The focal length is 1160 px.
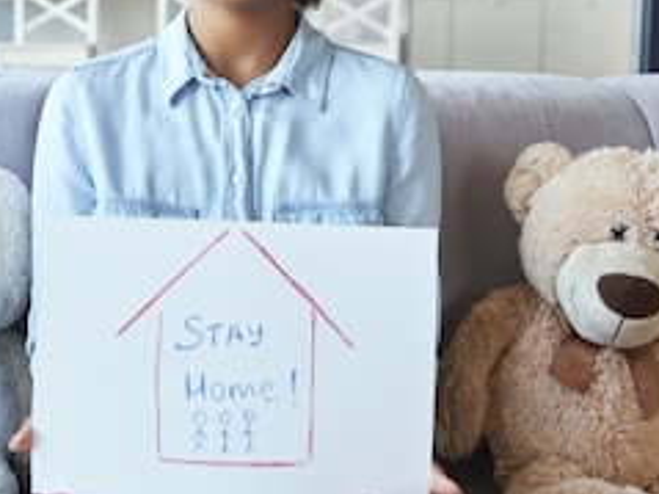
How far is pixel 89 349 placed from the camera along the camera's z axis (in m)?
1.01

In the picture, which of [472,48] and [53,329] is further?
[472,48]

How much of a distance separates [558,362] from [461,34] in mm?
5281

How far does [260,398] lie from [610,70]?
576 centimetres

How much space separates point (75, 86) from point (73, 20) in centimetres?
352

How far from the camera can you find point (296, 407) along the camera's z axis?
1.01 metres

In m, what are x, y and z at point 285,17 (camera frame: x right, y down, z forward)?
(-0.05, -0.25, 1.24)

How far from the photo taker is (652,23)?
2.48 meters

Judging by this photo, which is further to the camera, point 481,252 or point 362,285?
point 481,252

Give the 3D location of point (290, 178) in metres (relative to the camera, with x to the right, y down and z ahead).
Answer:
(-0.04, -0.07, 1.20)

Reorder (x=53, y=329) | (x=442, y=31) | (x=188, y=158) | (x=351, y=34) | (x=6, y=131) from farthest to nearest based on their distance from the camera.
1. (x=442, y=31)
2. (x=351, y=34)
3. (x=6, y=131)
4. (x=188, y=158)
5. (x=53, y=329)

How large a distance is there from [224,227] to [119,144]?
0.25 meters

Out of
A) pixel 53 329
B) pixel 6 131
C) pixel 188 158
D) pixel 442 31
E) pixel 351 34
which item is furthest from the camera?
pixel 442 31

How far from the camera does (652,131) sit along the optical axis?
1.52 m

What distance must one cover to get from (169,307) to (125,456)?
135 mm

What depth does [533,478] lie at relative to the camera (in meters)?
1.30

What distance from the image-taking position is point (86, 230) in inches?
39.0

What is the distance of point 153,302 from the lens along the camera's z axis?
39.6 inches

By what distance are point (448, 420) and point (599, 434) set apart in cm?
17

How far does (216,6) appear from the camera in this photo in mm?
1204

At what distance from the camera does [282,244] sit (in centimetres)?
100

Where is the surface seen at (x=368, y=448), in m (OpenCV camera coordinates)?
(0.03, 0.17, 1.02)
